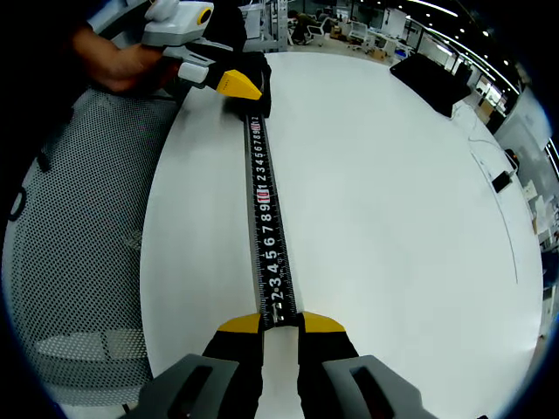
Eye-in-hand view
(1) How much jaw opening does the tape measure at pixel x=278, y=309 require? Measure in m.
Solution: 0.021 meters
(2) What depth does the camera see the tape measure at pixel x=278, y=309 at?
(A) 0.106 meters (B) 0.064 meters
Solution: A
